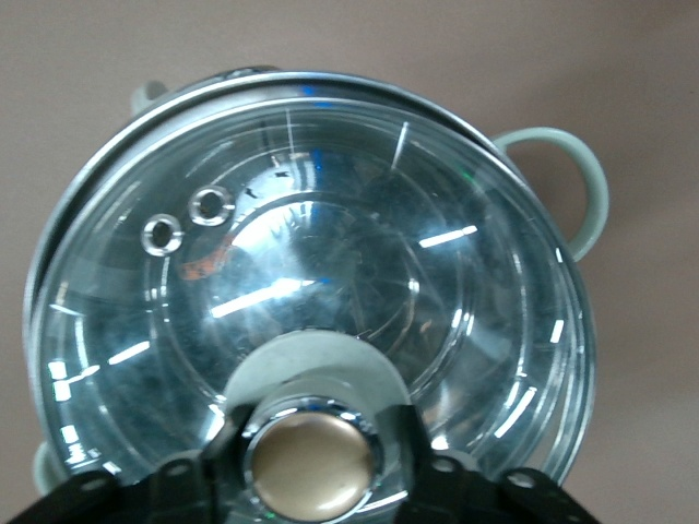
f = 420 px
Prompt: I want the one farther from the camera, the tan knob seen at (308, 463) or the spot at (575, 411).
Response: spot at (575, 411)

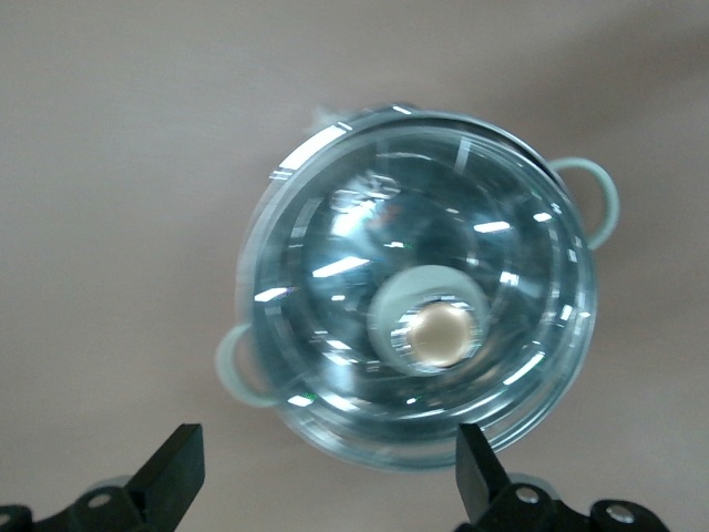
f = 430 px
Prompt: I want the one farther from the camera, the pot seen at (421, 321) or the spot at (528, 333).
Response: spot at (528, 333)

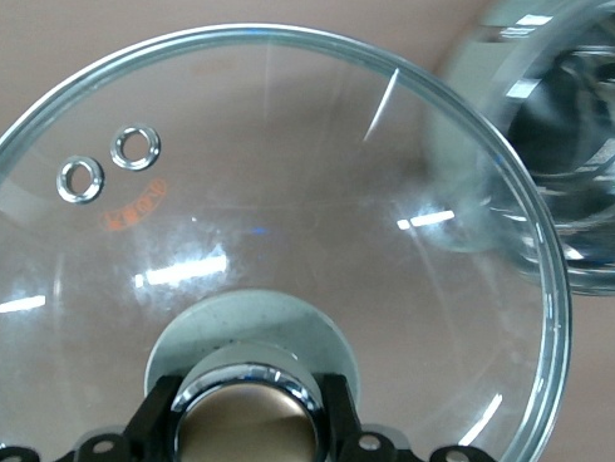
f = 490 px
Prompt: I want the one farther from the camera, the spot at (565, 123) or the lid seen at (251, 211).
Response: spot at (565, 123)

